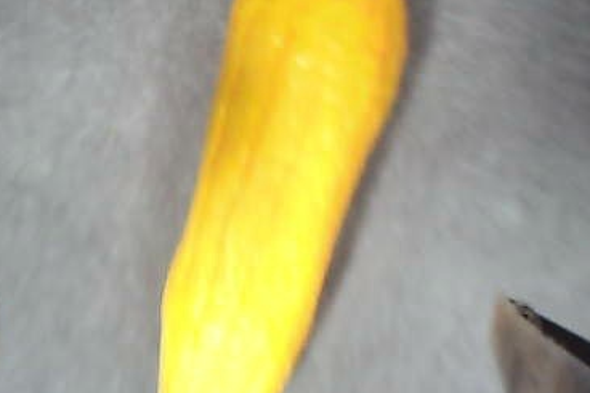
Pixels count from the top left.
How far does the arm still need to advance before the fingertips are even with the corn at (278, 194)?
0.038 metres.
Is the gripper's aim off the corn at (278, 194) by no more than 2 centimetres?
Yes.
